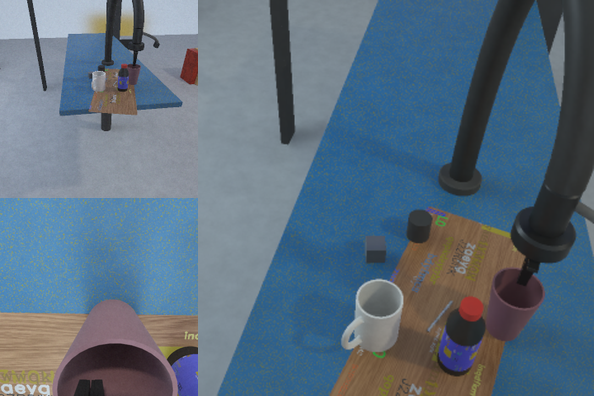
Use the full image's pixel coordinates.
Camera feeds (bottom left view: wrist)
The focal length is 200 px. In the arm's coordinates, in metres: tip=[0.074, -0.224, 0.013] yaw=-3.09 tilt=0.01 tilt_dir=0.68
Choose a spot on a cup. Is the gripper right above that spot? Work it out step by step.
Cup: at (115, 359)
Spot straight below the gripper: (98, 322)
Error right in the image: about 0.017 m
Error up in the image: about -0.030 m
Image right, in the arm's axes = (cos(yaw), sin(yaw)) = (cos(-3.09), sin(-3.09)) = (-0.999, -0.052)
Image up, in the arm's axes = (-sin(yaw), cos(yaw)) = (0.052, -0.999)
Move = error right * image right + error up * image up = 0.017 * (-0.999, -0.052) + (-0.030) * (0.052, -0.999) = (-0.019, 0.029) m
New position = tip + move = (0.074, -0.224) + (-0.019, 0.029) = (0.055, -0.195) m
Length of the move = sqrt((-0.019)^2 + 0.029^2) = 0.035 m
Lined up (within 0.02 m)? 0.035 >= 0.02, so no
